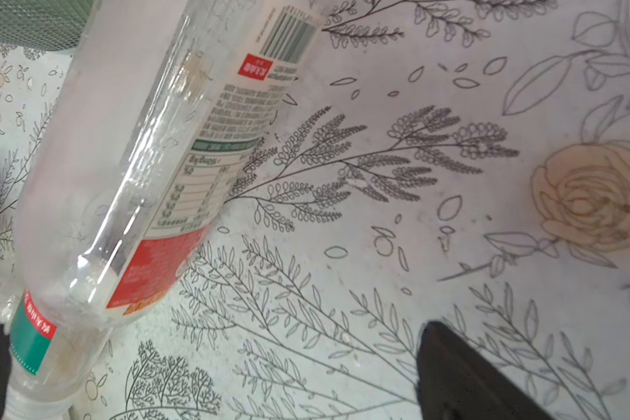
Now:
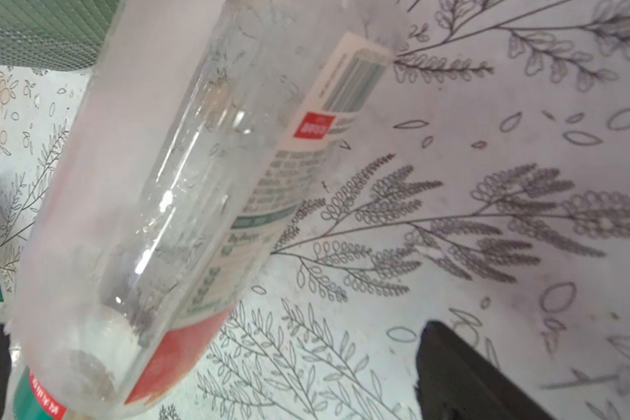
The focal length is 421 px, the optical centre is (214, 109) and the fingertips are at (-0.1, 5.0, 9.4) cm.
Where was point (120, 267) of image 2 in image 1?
[100, 202]
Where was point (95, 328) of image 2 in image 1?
[80, 259]
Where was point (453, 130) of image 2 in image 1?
[374, 84]
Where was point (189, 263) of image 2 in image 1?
[157, 186]
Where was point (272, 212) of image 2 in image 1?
[226, 142]
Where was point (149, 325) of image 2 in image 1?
[126, 243]
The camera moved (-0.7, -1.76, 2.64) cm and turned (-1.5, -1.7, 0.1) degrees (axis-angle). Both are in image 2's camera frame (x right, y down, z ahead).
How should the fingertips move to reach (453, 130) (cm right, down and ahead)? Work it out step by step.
Match in image 1: (374, 84)
Lens distortion: small
Corrected for the turn = (374, 84) rotated by (1.5, 1.7, -0.1) degrees = (389, 72)
Parallax in x = 389 - 453 = -64 px
Pixels from centre = 389 - 214 = 175 px
Depth = (focal length * move right - pixels from centre * move ahead) / parallax = (421 * (-0.7) - 175 * 2.64) / (-64) = (-294.7 - 462) / (-64) = -756.7 / (-64) = 11.8 cm
Right of the camera = (x - centre x) * depth / focal length = (453 - 214) * 11.8 / 421 = 6.7 cm
Down from the camera = (y - centre y) * depth / focal length = (130 - 109) * 11.8 / 421 = 0.6 cm
Offset = (right, down, depth) - fingertips = (6.7, 0.6, 11.8) - (-0.1, 5.0, 9.4) = (6.8, -4.4, 2.4) cm
Between the fingers? no
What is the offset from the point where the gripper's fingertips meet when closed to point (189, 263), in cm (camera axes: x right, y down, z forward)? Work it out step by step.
Match in image 1: (157, 186)
Lens distortion: small
Corrected for the turn = (157, 186) rotated by (1.5, 1.7, -0.1) degrees = (170, 174)
Parallax in y = 174 - 263 = -89 px
Pixels from centre = 174 - 109 = 65 px
Depth = (focal length * move down - pixels from centre * move ahead) / parallax = (421 * (-1.76) - 65 * 2.64) / (-89) = (-740.96 - 171.6) / (-89) = -912.56 / (-89) = 10.3 cm
Right of the camera ≈ -0.6 cm
Down from the camera ≈ 3.5 cm
Offset = (right, down, depth) - fingertips = (-0.6, 3.5, 10.3) - (-0.1, 5.0, 9.4) = (-0.5, -1.5, 0.9) cm
Between the fingers? maybe
